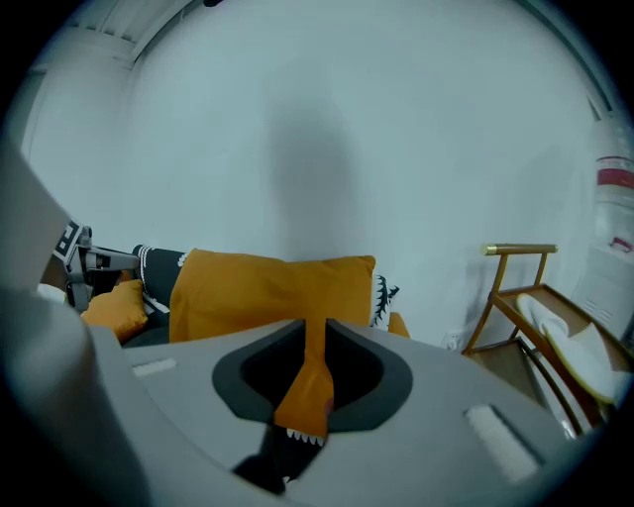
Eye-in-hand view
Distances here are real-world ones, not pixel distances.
measured distance the point at column 444, row 177 to the point at column 412, row 224: 147 mm
the point at column 355, row 194 distance to camera: 349 mm
which nearer the point at column 266, row 288 vs the point at column 376, row 242: The point at column 266, row 288
the point at column 444, row 177-the point at column 230, row 131 closer to camera: The point at column 444, row 177
depth at the point at column 412, row 224: 337 mm
